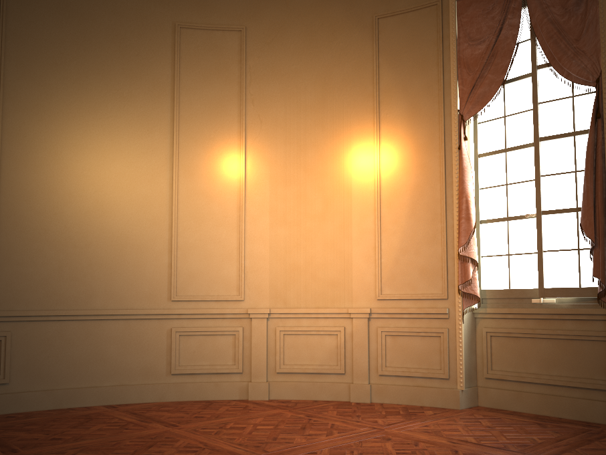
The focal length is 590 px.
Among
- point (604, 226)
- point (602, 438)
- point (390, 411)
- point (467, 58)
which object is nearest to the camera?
point (602, 438)

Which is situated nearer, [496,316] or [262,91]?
[496,316]

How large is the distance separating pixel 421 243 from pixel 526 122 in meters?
1.40

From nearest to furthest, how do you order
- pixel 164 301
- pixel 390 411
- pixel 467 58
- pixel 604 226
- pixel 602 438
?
pixel 602 438, pixel 604 226, pixel 390 411, pixel 467 58, pixel 164 301

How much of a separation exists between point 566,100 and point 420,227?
5.38 feet

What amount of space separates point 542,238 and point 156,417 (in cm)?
352

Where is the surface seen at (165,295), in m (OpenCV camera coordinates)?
(-1.34, 0.67, 5.86)

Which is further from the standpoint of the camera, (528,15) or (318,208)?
(318,208)

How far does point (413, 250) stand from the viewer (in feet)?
18.1

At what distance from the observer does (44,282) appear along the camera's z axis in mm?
5509

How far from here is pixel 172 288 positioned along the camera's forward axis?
586 centimetres

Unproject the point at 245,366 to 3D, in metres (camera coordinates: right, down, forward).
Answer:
(-0.57, 1.37, 5.84)

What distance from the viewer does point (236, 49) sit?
20.5ft

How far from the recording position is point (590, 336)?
4.53 m

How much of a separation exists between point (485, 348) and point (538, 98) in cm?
222

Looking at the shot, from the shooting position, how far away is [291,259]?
5.92 metres

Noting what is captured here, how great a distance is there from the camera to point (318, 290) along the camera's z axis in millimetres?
5828

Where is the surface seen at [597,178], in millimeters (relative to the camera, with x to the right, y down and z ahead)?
(2190, -367, 4322)

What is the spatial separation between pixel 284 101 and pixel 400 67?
1.22 m

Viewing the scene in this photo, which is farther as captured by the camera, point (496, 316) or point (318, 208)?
point (318, 208)

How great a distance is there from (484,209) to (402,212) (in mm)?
758

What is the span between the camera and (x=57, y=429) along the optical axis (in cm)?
451

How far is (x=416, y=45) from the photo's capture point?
5.72 m
